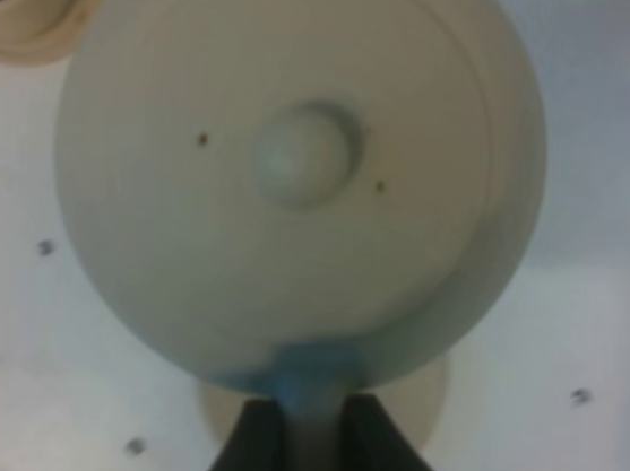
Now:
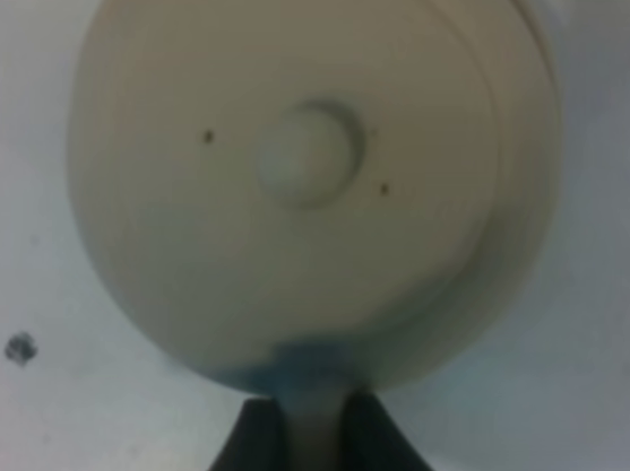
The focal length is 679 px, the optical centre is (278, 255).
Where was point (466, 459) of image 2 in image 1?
out of view
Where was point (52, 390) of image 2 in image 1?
out of view
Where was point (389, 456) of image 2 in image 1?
on the gripper
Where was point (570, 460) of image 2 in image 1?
out of view
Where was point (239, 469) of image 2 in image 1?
on the gripper
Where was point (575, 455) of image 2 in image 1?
out of view
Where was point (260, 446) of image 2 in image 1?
on the gripper
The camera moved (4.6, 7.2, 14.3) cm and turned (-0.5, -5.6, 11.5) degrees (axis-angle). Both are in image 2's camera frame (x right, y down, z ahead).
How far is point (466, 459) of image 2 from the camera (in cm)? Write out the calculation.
In image 1: out of view, so can't triangulate
Depth by eye ≈ 16.1 cm
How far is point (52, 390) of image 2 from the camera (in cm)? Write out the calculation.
In image 1: out of view, so can't triangulate
Depth by eye ≈ 17.1 cm
